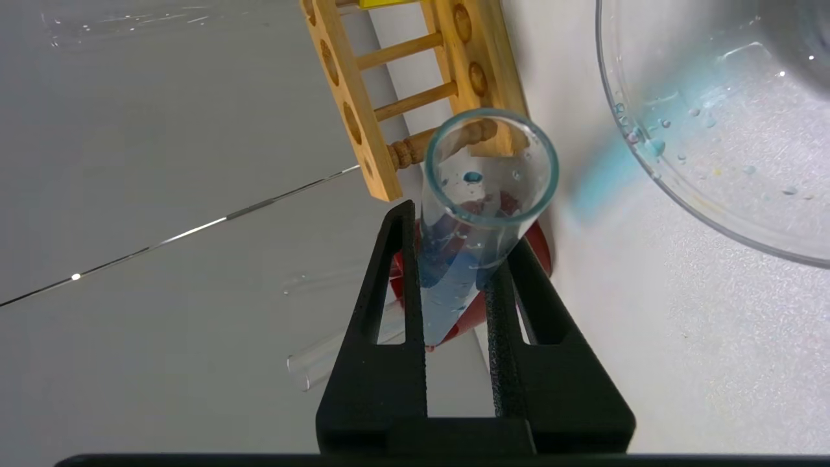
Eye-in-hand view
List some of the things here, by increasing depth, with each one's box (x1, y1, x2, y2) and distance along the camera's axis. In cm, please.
clear glass bowl: [596, 0, 830, 268], 11.3 cm
wooden test tube rack: [300, 0, 527, 201], 22.0 cm
red cup: [390, 221, 552, 344], 25.3 cm

